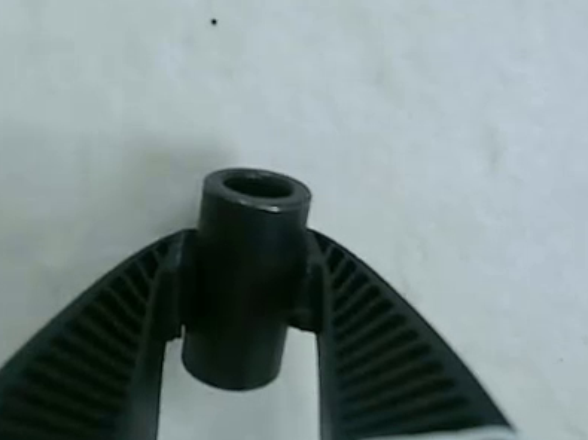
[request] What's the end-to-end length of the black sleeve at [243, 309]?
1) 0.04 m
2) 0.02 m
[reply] 1)
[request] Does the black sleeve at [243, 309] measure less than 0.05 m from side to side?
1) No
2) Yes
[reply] 2)
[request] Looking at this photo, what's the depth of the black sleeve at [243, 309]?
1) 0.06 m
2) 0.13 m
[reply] 2)
